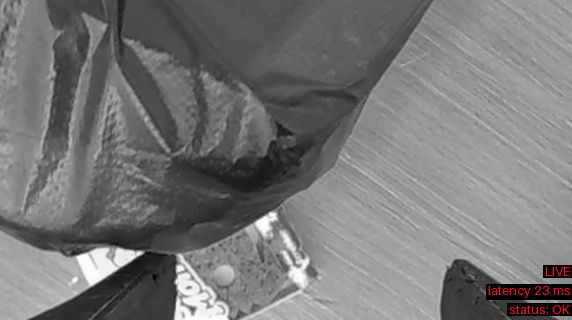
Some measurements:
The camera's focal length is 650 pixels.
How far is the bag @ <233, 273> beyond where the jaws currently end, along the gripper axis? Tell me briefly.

15.9 cm.

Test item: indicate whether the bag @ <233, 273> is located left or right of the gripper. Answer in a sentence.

That's left.

